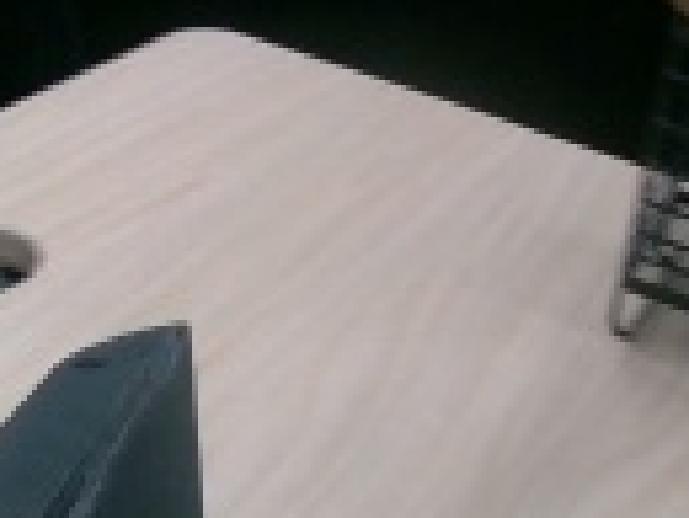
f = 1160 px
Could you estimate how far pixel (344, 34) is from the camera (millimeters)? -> The camera is 1426 mm from pixel (344, 34).
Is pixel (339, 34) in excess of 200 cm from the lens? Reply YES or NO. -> NO
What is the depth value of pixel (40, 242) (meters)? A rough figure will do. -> About 0.47 m from the camera.
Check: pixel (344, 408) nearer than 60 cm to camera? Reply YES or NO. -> YES
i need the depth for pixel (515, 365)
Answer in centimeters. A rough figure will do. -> It's 43 cm away.
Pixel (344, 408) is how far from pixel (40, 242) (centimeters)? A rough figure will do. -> Roughly 15 cm in a straight line.
